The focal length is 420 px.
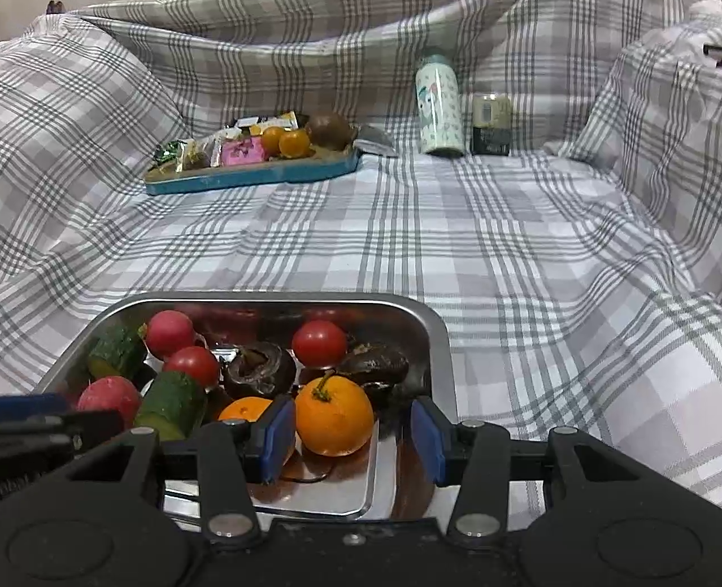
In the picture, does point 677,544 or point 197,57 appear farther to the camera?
point 197,57

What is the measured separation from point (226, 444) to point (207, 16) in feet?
2.423

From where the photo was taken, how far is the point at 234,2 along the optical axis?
0.544 meters

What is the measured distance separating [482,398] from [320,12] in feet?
2.110

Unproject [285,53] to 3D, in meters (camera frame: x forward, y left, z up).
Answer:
(0.584, 0.118, 0.380)

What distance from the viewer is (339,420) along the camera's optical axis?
20.1 centimetres

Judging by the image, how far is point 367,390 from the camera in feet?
0.747

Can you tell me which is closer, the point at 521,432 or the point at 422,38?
the point at 521,432

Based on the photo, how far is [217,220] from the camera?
430mm

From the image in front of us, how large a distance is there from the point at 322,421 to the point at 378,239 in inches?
8.30

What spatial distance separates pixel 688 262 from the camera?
298 millimetres

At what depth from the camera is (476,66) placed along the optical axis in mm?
589

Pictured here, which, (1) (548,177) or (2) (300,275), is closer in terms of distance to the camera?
(2) (300,275)

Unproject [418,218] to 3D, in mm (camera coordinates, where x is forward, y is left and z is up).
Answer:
(407, -56, 73)

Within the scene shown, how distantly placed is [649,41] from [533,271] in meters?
0.393

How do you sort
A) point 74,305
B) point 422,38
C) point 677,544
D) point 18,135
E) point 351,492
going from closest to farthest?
point 677,544
point 351,492
point 74,305
point 18,135
point 422,38

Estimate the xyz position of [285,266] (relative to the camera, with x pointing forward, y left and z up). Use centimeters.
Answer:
(34.6, 6.2, 2.2)

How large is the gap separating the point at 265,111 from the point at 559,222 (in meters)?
0.534

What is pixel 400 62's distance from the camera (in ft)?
2.002

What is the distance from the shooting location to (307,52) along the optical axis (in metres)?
0.583

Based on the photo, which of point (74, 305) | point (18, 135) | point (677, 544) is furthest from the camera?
point (18, 135)

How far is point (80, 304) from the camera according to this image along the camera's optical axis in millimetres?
316

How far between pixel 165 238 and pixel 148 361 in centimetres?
17.8
